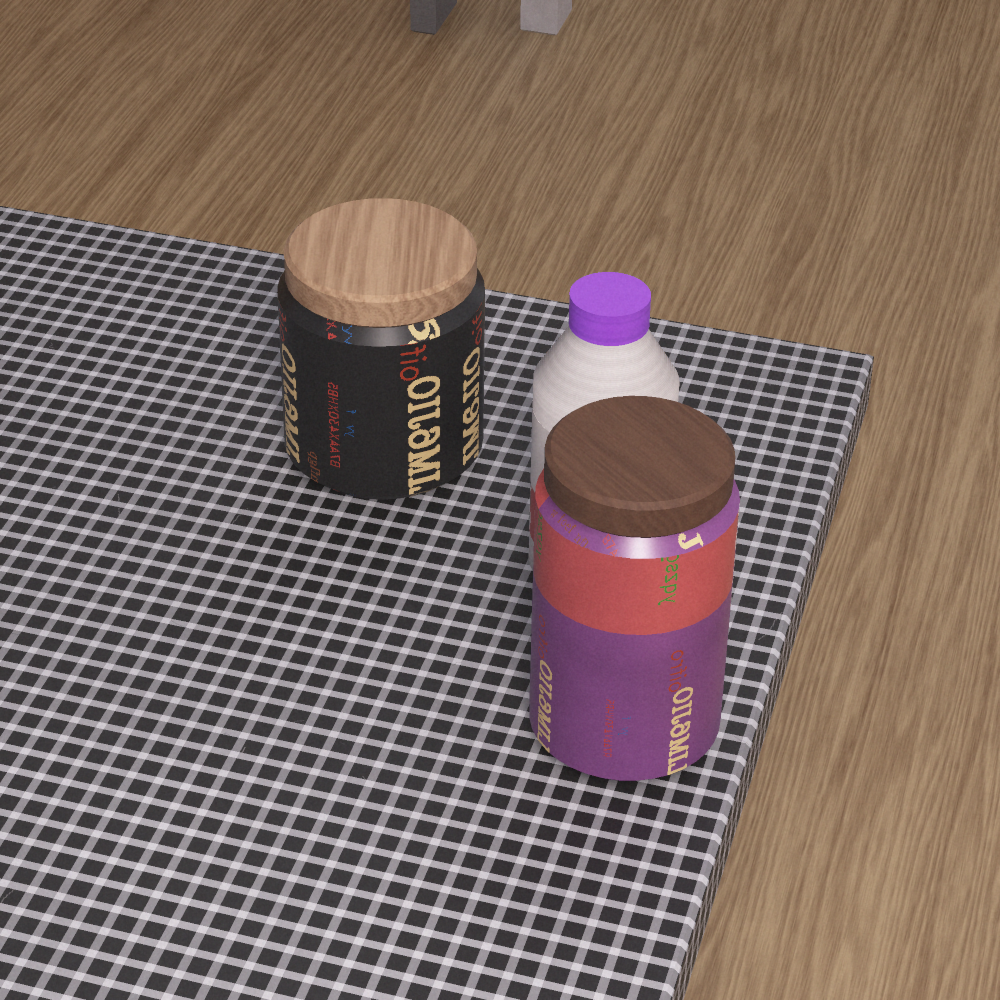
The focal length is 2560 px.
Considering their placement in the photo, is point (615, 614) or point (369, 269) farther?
point (369, 269)

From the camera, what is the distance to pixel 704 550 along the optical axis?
2.796 feet

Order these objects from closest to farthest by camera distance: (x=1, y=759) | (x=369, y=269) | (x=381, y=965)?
1. (x=381, y=965)
2. (x=1, y=759)
3. (x=369, y=269)

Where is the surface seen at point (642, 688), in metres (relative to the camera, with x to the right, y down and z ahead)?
(0.049, 0.065, 0.880)

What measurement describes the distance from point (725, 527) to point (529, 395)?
0.852 feet

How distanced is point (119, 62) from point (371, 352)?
213.9 centimetres

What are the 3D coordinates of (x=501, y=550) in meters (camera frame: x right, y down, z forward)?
(0.001, 0.020, 1.019)

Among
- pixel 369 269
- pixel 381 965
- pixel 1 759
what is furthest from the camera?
pixel 369 269

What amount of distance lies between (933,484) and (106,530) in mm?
1490

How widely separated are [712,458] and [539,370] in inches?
4.86

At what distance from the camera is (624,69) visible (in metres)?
3.045

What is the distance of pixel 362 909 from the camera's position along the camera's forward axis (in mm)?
864

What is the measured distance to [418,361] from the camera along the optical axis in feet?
3.277

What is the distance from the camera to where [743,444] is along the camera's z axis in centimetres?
107.7

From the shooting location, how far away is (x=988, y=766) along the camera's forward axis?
2.100m

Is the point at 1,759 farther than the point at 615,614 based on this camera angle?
Yes

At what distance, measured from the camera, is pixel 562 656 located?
2.901 feet

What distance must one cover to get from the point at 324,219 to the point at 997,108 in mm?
2089

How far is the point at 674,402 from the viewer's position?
88.1cm

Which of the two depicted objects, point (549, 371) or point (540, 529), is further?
point (549, 371)

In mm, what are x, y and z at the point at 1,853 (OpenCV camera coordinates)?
(-172, 122, 882)

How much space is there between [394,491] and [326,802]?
0.563 feet

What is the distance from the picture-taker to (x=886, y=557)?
2.315 m
